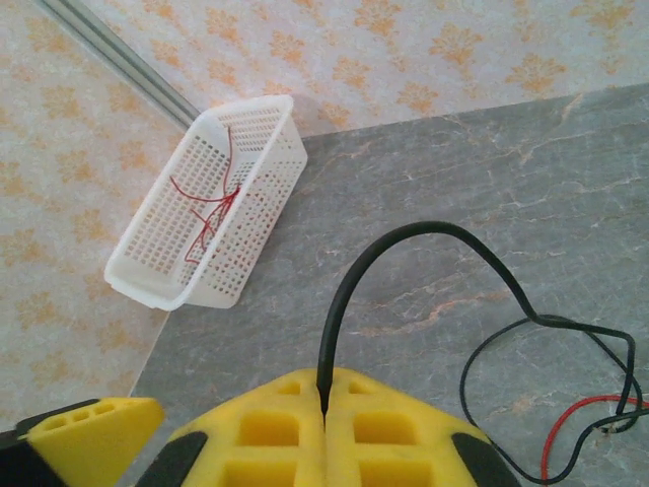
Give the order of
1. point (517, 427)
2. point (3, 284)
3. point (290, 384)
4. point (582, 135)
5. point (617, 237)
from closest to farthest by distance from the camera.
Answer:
point (290, 384), point (517, 427), point (617, 237), point (582, 135), point (3, 284)

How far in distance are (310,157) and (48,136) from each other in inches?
15.48

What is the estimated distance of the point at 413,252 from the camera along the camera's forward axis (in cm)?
45.5

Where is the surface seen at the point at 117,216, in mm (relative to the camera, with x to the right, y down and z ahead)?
(-356, -40, 663)

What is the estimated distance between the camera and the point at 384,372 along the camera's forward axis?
0.403 m

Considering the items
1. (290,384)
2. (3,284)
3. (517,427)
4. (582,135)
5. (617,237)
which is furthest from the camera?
(3,284)

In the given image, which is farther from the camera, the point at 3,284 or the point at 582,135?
the point at 3,284

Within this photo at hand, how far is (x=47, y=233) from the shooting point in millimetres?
585

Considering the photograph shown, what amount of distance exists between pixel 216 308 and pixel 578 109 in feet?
1.748

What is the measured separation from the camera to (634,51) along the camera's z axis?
0.382 metres

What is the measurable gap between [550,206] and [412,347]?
197 millimetres

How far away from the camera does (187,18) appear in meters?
0.545

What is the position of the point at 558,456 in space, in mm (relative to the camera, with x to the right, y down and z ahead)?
(173, 162, 295)

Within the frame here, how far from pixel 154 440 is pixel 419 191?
484mm

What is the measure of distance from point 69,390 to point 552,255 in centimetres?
69.9

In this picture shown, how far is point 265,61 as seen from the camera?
568mm

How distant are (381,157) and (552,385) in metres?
0.354

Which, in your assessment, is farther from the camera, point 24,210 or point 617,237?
point 24,210

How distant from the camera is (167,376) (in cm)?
58.2

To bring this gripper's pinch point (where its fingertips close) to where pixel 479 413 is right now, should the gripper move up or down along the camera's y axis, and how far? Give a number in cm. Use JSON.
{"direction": "down", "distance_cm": 11.4}

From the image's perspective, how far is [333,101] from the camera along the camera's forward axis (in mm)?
594

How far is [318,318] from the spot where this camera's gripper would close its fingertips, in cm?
39.5

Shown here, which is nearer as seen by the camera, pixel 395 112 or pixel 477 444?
pixel 477 444

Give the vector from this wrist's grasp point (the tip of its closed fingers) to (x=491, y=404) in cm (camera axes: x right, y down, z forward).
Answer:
(13.9, 10.5, 24.3)

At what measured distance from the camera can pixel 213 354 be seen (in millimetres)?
553

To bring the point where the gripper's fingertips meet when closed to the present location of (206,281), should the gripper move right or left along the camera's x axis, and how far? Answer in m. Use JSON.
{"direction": "left", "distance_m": 0.154}

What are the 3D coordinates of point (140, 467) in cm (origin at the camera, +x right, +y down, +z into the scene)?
(-25.1, 30.3, 52.4)
